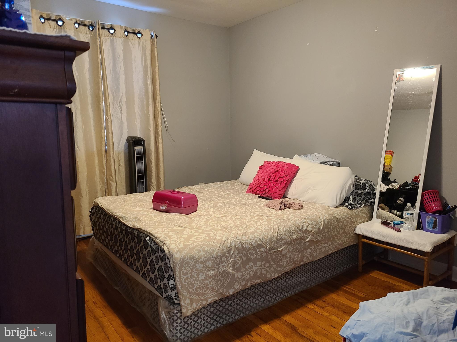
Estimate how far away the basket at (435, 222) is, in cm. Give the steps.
Edge pixels: (421, 221), (450, 221)
True size ≈ 22.2 cm
Apparent size = 450 - 421 = 29 px
Focal length ≈ 340 px
Depth = focal length × true size / apparent size = 340 × 22.2 / 29 = 260.3 cm
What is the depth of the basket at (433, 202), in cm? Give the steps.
Edge pixels: (428, 190), (434, 213)
True size ≈ 17.9 cm
Apparent size = √((434 - 428)² + (213 - 190)²) = 24 px
Depth = focal length × true size / apparent size = 340 × 17.9 / 24 = 253.6 cm
